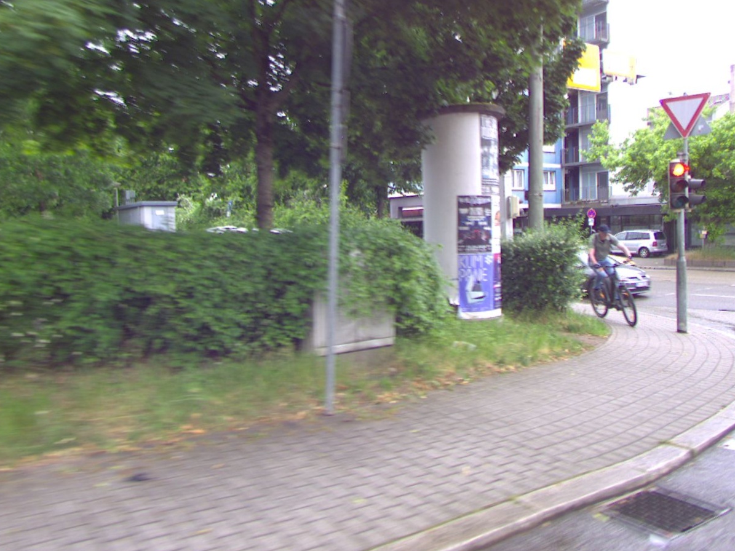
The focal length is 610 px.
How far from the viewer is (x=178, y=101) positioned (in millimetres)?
5277

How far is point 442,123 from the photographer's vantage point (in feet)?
30.1

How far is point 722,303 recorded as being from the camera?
53.0 feet

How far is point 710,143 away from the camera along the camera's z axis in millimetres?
29026

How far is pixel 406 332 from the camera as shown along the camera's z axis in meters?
7.52

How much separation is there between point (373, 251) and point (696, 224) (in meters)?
38.4

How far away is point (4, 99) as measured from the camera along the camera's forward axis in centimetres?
652

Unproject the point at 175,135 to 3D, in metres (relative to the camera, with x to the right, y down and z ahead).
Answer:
(-2.84, -1.99, 8.84)

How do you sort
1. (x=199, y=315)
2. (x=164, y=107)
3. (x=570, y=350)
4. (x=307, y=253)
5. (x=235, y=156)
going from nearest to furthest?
(x=164, y=107)
(x=199, y=315)
(x=307, y=253)
(x=570, y=350)
(x=235, y=156)

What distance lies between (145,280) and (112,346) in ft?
4.14

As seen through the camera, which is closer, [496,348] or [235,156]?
[496,348]

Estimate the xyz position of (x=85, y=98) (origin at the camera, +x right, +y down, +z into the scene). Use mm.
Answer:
(-3530, -2130, 7426)

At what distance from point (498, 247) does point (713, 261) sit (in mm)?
26264

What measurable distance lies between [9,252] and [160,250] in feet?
4.17

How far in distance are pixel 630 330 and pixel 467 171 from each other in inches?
161

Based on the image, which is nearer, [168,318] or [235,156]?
[168,318]

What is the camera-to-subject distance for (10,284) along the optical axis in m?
5.01

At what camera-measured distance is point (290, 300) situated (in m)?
6.28

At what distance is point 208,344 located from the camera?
243 inches

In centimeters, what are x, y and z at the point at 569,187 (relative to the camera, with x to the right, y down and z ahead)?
(1496, -636, 4594)

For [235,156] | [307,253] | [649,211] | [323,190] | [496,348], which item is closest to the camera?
[307,253]

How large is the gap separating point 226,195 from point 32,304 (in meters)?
26.7

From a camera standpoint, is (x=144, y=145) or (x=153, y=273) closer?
(x=153, y=273)
